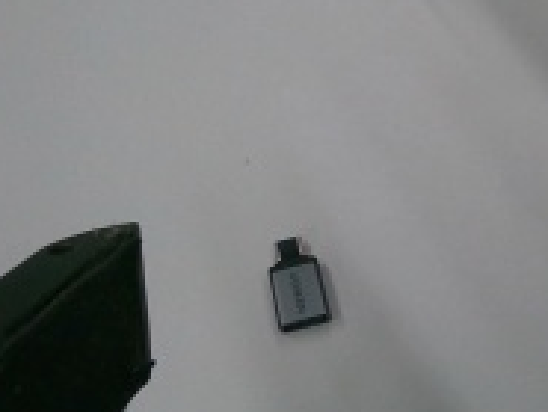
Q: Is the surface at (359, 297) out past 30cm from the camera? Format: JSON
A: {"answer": false}
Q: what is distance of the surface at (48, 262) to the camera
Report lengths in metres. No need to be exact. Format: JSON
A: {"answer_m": 0.08}
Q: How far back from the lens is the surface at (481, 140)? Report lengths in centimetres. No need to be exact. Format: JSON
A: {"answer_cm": 20}
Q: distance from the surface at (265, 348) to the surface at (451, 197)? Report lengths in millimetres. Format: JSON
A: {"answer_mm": 71}
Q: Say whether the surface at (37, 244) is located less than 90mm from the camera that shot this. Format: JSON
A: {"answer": false}
